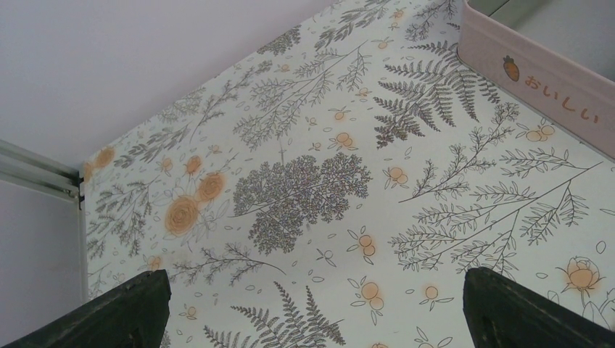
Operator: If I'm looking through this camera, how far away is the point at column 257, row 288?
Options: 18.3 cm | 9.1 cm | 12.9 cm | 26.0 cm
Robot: 26.0 cm
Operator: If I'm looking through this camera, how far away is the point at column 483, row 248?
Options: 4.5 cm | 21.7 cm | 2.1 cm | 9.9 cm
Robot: 21.7 cm
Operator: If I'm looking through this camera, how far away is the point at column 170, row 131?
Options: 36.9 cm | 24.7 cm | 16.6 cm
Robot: 36.9 cm
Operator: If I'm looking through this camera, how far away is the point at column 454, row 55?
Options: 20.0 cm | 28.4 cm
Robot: 28.4 cm
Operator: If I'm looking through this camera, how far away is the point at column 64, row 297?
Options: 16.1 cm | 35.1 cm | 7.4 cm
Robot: 35.1 cm
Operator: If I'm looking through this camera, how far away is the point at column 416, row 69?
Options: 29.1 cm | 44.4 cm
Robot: 29.1 cm
